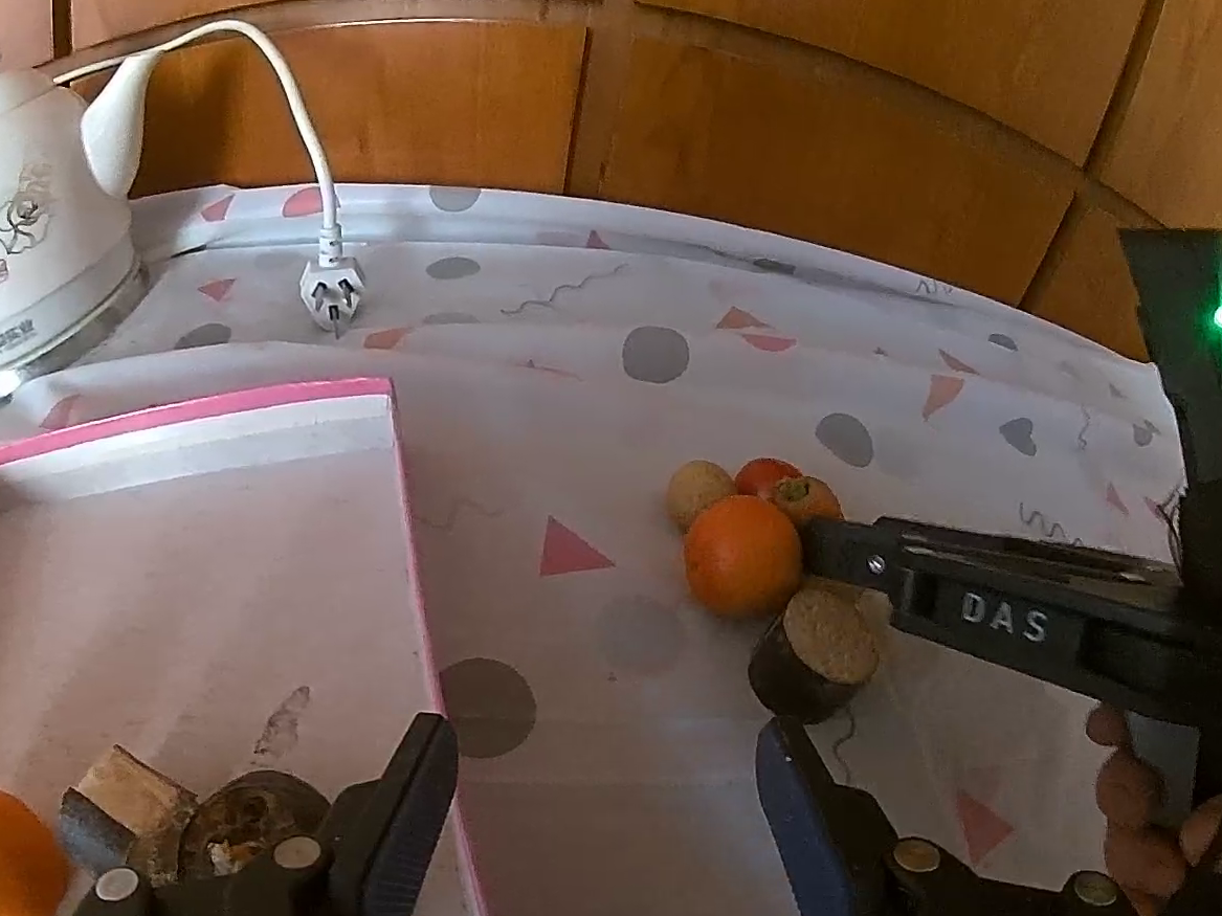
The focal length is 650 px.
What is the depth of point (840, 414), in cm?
29.7
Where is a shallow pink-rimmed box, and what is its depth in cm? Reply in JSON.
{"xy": [158, 584], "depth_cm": 17.2}
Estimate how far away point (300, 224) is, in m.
0.319
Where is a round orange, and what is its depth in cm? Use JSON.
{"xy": [740, 546], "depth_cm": 18.6}
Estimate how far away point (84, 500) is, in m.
0.185
